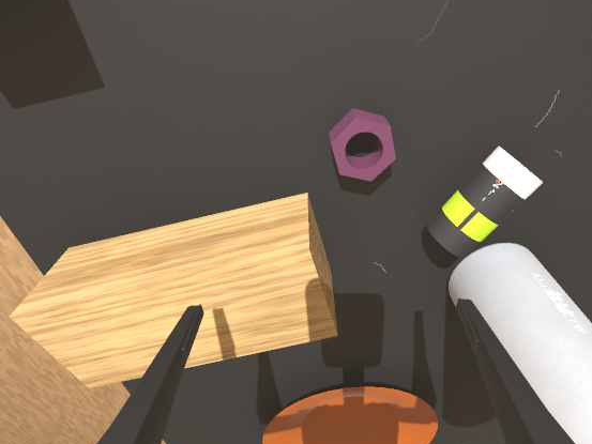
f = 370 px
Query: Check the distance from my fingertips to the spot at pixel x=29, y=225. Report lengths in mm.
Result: Looks like 157 millimetres.
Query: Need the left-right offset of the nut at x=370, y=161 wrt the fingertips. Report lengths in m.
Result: From here, 0.019 metres right.
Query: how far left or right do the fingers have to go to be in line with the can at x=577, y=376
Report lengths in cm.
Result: Just about 9.2 centimetres right.
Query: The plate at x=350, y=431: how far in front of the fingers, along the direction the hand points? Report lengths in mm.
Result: I'd say 63 millimetres.
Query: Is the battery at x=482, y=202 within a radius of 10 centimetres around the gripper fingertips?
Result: yes
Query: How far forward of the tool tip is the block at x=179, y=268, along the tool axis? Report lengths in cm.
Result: That'd be 2.3 centimetres.
